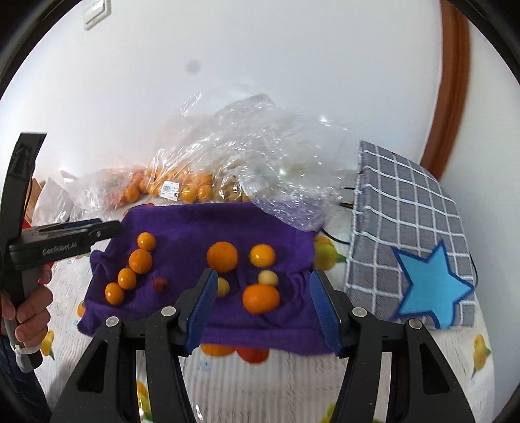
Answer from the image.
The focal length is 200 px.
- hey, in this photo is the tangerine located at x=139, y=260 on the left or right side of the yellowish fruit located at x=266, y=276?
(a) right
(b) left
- b
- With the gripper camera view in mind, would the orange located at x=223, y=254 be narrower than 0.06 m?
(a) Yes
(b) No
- a
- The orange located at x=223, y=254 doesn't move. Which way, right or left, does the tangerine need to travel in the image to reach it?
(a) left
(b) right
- b
